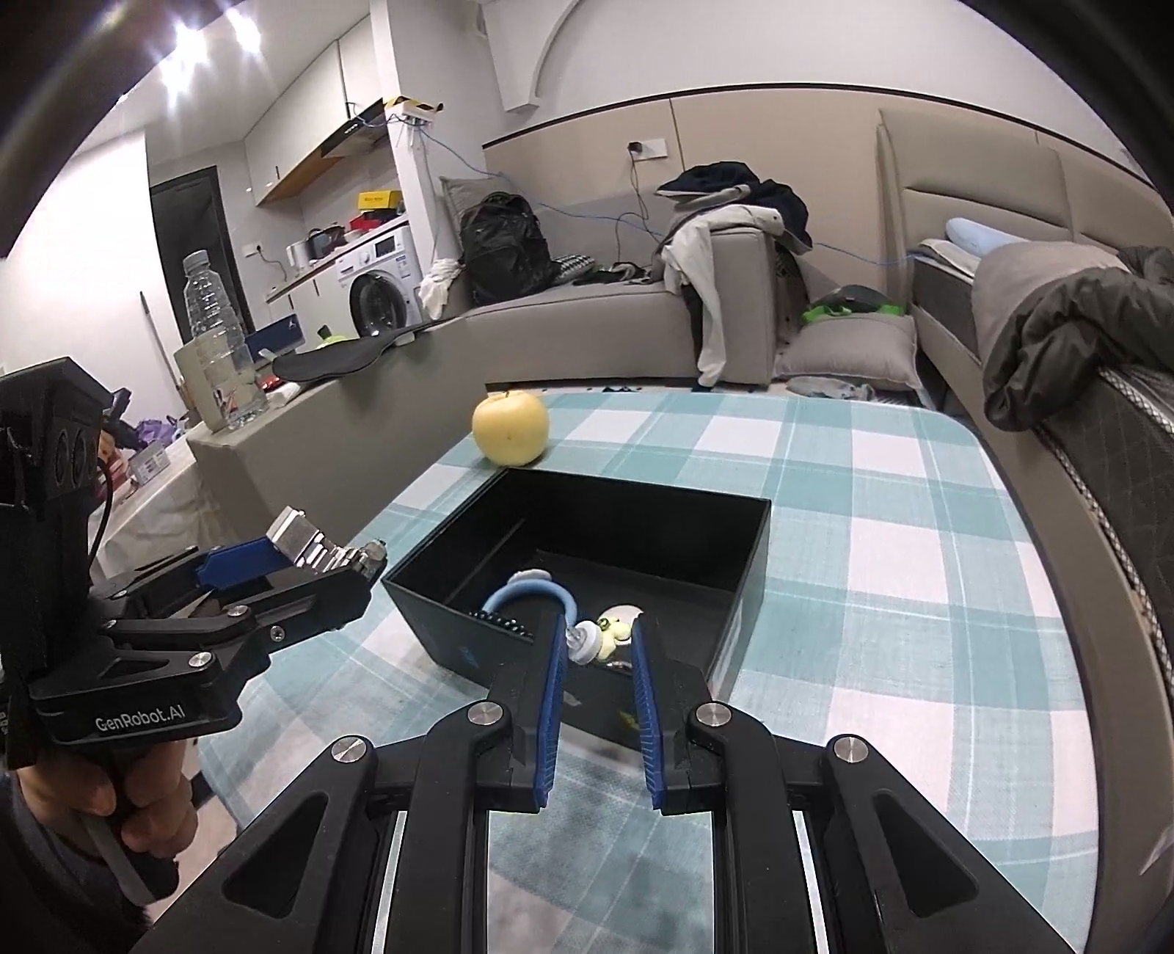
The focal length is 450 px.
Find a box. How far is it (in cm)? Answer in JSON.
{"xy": [682, 555], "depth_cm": 26.2}
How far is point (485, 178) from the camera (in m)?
1.621
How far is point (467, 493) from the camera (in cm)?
42.2
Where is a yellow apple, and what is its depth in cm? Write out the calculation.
Location: (511, 425)
Edges: (472, 428), (548, 428)
Apparent size = 548 - 472 = 76 px
Real size ≈ 7.3 cm
Distance from the camera = focal length × real size / apparent size = 450 × 7.3 / 76 = 43.2 cm
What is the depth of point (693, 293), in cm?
118.5
